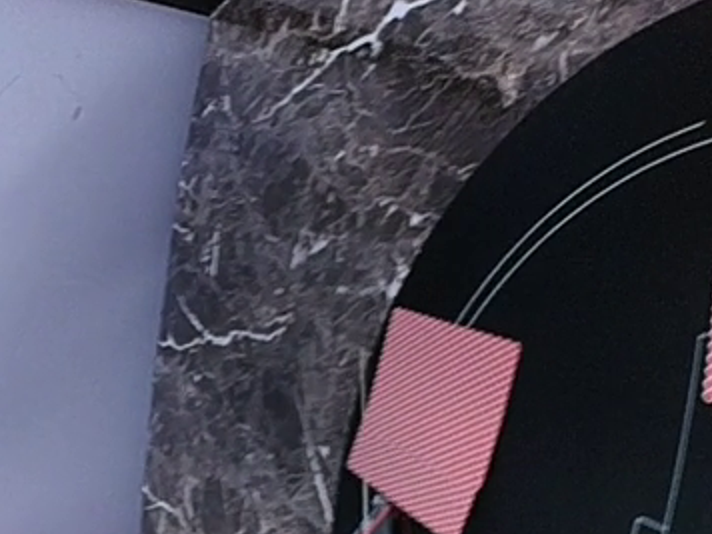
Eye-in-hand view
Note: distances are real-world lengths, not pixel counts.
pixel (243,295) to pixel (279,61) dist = 18.1 cm
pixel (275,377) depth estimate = 44.7 cm
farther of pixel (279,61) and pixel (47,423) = pixel (47,423)
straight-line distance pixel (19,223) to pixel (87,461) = 26.8 cm
